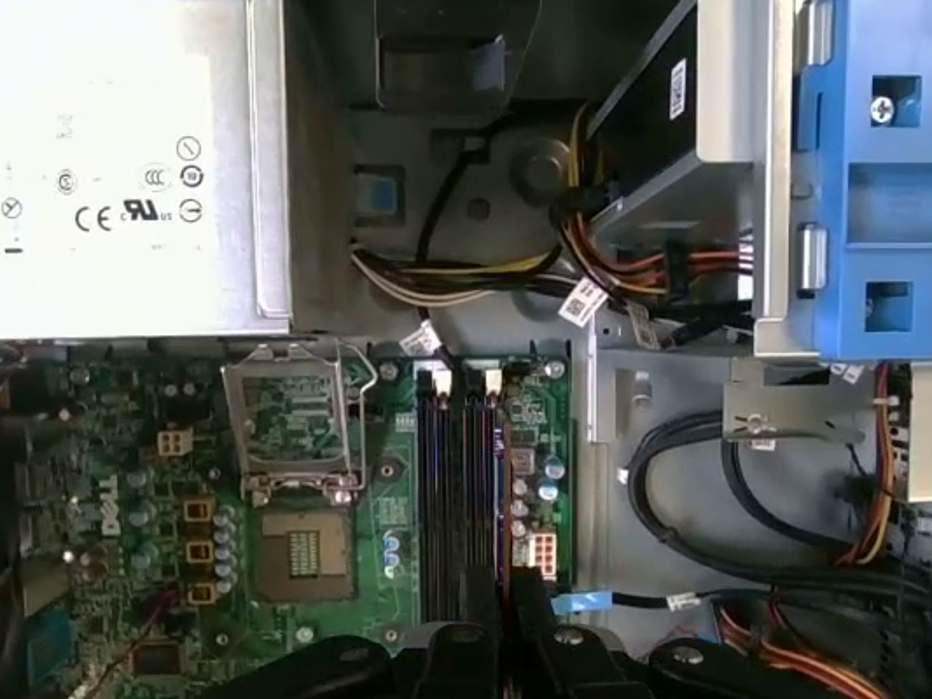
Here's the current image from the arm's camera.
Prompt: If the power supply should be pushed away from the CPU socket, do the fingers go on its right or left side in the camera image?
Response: right

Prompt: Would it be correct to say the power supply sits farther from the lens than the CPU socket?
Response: no

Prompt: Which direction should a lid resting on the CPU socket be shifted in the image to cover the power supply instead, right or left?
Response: left

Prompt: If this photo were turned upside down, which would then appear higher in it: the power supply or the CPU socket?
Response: the CPU socket

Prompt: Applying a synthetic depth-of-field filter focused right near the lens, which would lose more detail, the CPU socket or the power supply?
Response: the CPU socket

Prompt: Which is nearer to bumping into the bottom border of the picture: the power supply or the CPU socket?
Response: the CPU socket

